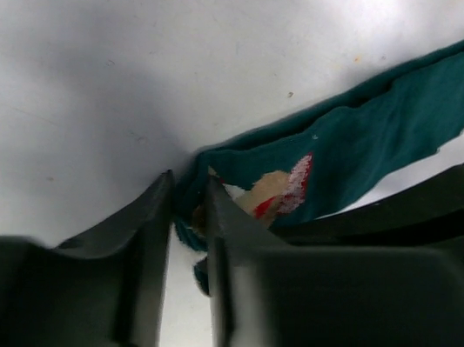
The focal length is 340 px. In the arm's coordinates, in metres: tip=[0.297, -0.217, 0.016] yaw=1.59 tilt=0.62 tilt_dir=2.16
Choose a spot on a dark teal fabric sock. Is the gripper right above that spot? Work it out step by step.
Dark teal fabric sock: pixel (392, 121)
Spot straight below the gripper: (181, 172)
Gap right in the image ≈ 0.134 m
Gap up in the image ≈ -0.004 m
Image right, in the arm's axes = (cos(yaw), sin(yaw)) = (cos(1.59), sin(1.59)) = (-0.019, 1.000)
Image up, in the arm's axes = (-sin(yaw), cos(yaw)) = (-1.000, -0.019)
Move = gap right × image right + gap up × image up = 0.134 × (-0.019, 1.000) + (-0.004) × (-1.000, -0.019) = (0.001, 0.134) m
Target = tip + move = (0.297, -0.217) + (0.001, 0.134) = (0.298, -0.083) m
Length of the move = √(0.001² + 0.134²) = 0.134 m
Lined up (within 0.02 m)? 0.134 ≥ 0.02, so no
